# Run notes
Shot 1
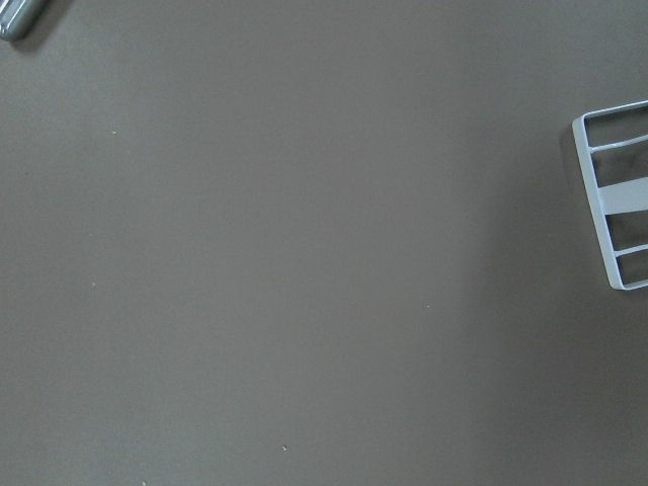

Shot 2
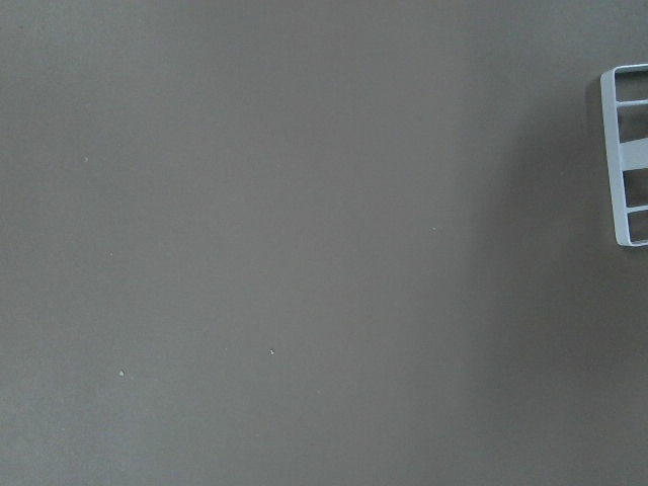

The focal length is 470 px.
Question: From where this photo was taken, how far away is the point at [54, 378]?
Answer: 341 millimetres.

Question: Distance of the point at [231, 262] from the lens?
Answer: 344 millimetres.

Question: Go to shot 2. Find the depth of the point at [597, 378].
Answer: 366 millimetres.

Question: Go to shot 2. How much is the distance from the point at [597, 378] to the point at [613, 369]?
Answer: 14 millimetres.

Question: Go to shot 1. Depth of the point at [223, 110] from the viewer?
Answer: 367 millimetres.

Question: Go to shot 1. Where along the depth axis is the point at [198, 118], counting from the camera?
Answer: 367 millimetres.

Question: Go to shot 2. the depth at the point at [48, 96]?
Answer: 334 millimetres.

